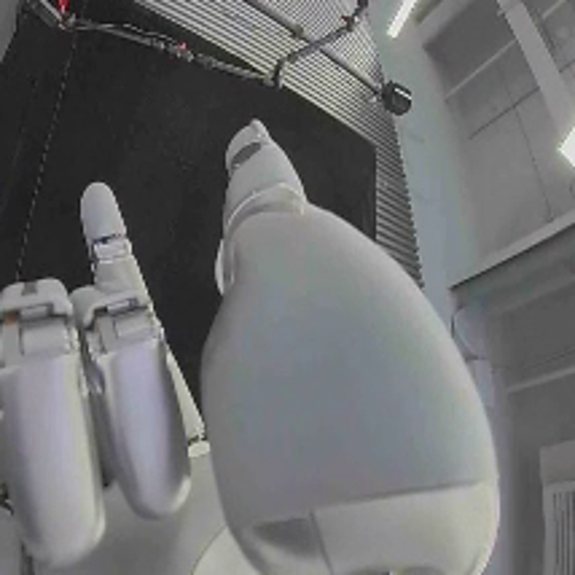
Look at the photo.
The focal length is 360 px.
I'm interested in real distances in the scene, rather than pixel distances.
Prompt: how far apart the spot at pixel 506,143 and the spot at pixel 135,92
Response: about 2.68m

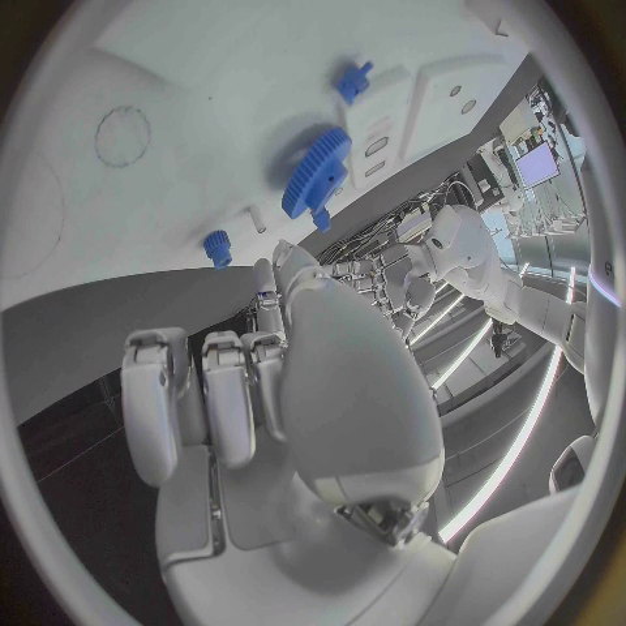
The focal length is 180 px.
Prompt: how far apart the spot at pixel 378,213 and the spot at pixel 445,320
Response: about 5.07m

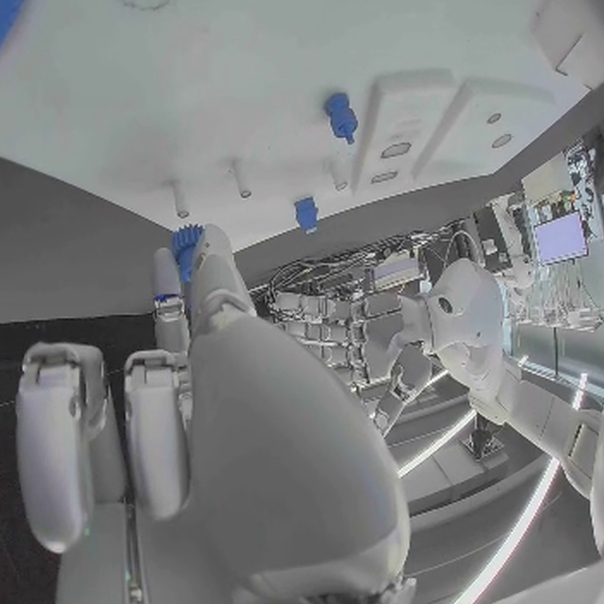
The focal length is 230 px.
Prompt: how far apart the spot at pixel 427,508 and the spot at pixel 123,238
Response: about 3.83m

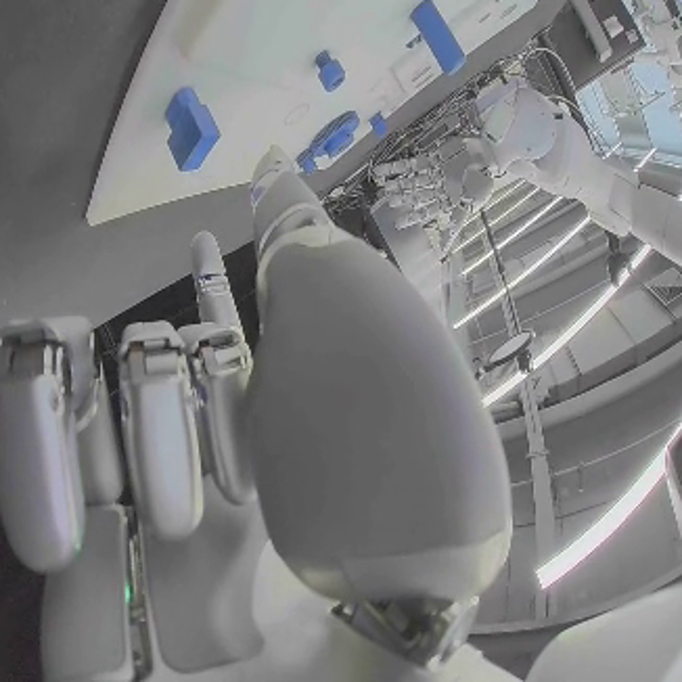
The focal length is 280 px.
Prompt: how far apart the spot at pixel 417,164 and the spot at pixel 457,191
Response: about 0.08m

